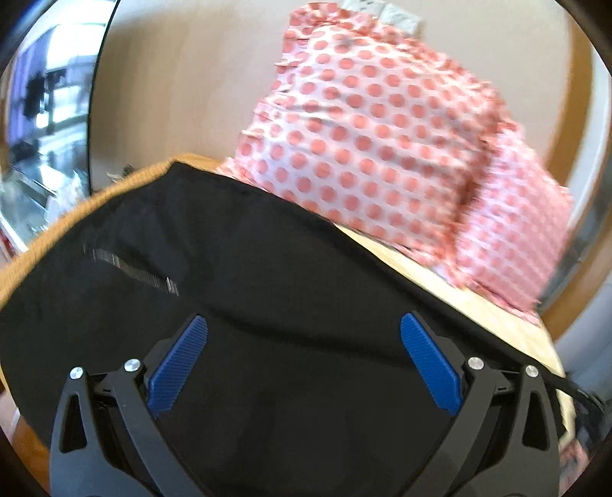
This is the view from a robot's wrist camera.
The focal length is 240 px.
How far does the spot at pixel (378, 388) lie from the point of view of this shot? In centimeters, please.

18.5

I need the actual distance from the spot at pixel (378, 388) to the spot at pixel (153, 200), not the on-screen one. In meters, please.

0.352

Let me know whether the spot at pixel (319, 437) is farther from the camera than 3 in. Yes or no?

yes

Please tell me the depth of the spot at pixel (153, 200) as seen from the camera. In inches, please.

10.7

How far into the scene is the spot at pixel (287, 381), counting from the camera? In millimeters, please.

167

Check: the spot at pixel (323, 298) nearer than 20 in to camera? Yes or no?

yes

